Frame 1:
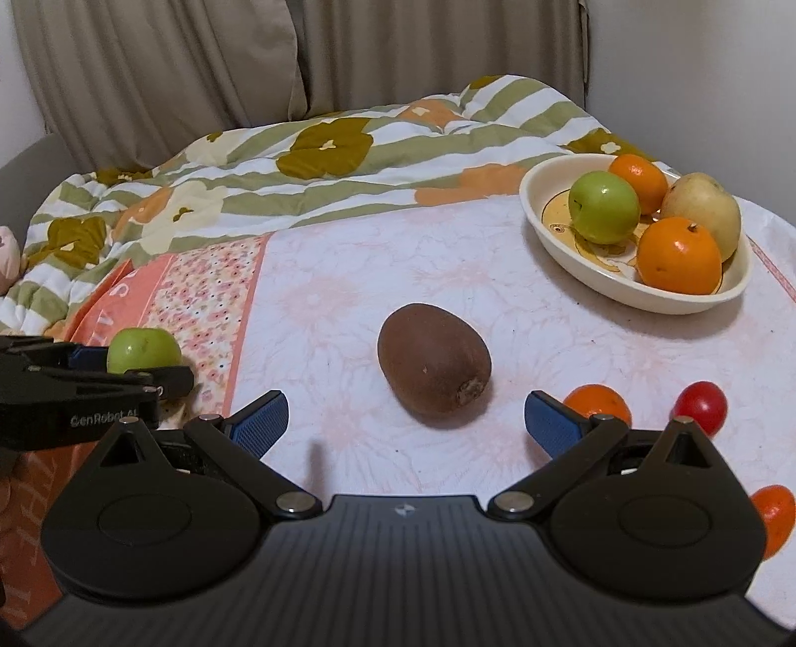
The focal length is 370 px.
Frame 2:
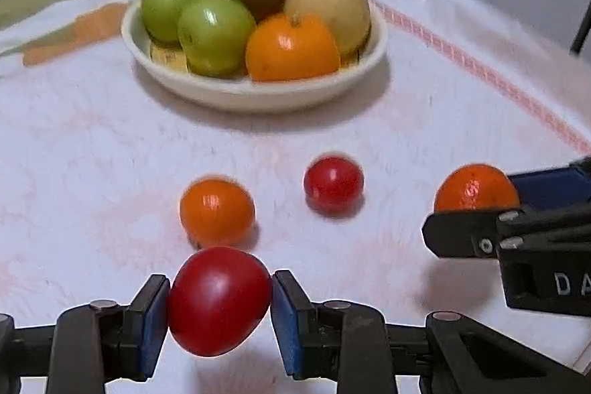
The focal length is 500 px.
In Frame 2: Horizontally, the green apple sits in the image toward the left.
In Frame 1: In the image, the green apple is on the right.
